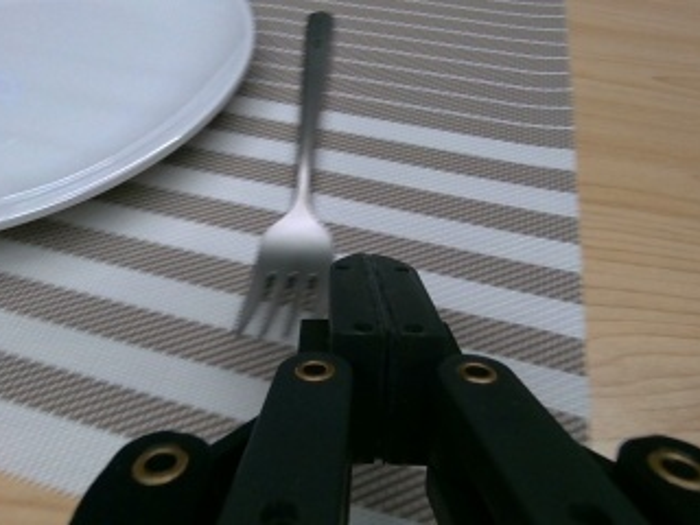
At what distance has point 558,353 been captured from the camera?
0.132m

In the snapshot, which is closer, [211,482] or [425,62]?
[211,482]

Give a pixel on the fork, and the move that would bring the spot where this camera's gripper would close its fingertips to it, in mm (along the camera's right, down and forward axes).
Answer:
(294, 235), offset (-21, -15, 37)

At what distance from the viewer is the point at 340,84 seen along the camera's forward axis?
0.657 ft

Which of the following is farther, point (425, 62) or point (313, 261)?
point (425, 62)

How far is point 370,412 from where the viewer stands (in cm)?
7.8

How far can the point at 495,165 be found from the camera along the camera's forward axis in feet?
0.572

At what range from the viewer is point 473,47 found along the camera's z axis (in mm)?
220

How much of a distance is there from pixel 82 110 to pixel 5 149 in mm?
31

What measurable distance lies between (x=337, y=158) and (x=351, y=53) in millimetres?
70

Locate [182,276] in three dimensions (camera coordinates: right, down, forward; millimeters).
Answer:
(-50, 4, 141)

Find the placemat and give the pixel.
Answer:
(475, 165)

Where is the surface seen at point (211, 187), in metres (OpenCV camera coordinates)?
(-0.048, -0.026, 0.163)

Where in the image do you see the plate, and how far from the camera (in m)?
[29,99], 0.181 m

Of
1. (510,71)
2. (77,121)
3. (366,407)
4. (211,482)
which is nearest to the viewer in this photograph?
(211,482)

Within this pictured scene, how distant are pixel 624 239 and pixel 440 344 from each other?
0.363 ft

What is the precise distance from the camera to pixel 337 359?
0.073 m

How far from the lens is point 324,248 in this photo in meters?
0.141

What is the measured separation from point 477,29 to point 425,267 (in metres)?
0.146

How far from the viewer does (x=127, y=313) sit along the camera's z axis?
0.133m
